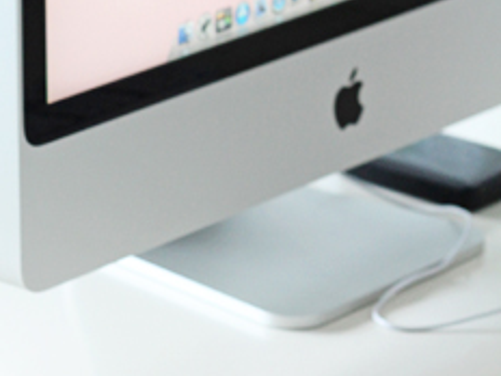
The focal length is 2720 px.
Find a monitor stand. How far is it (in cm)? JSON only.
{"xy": [307, 256], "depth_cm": 169.3}
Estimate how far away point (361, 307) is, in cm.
164.5
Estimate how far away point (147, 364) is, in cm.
156.6
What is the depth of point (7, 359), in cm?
157.3
